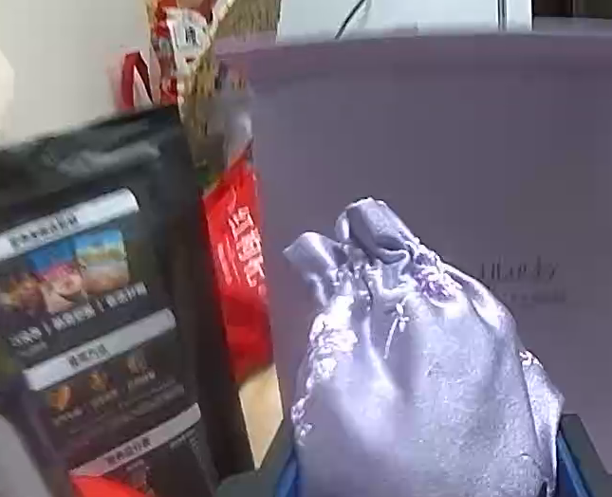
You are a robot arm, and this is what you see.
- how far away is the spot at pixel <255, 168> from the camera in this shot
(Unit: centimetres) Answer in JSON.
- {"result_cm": 24.2}
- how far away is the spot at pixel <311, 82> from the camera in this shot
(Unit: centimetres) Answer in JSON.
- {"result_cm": 23.0}
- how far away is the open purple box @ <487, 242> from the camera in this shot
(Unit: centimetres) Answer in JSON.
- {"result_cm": 23.4}
